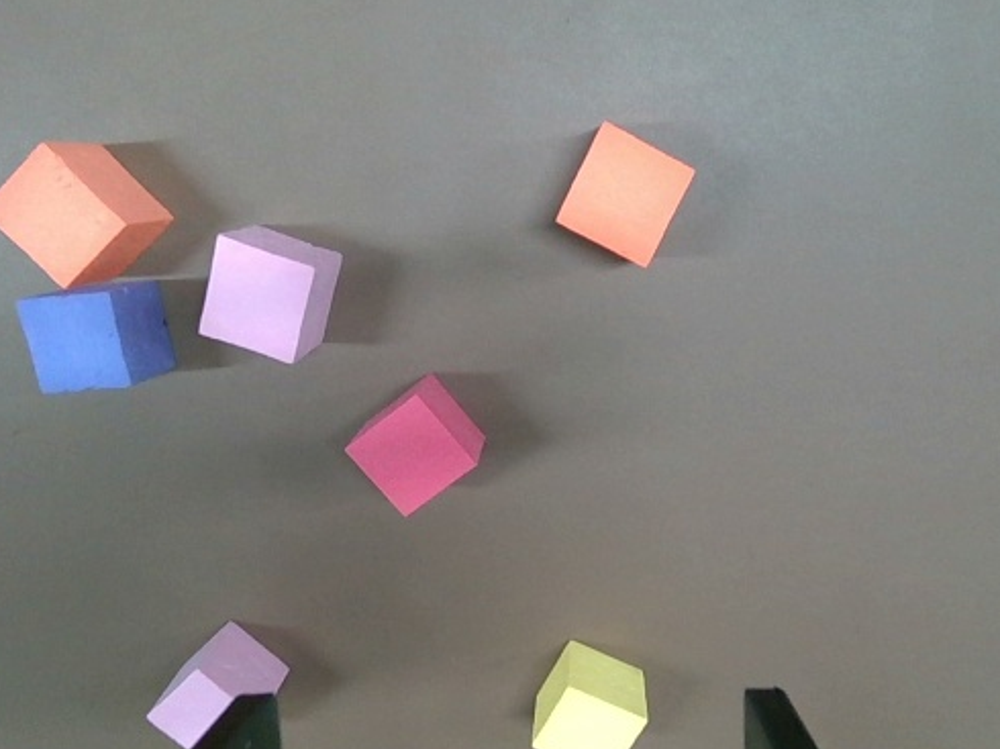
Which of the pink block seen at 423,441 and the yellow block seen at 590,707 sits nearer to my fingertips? pink block
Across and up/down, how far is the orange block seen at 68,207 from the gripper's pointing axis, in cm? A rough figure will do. left by 28, then up by 15
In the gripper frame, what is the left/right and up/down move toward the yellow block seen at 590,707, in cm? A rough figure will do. right by 3, then down by 19
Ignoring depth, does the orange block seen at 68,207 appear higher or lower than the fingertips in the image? higher
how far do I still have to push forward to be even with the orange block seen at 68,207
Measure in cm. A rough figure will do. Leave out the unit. 31
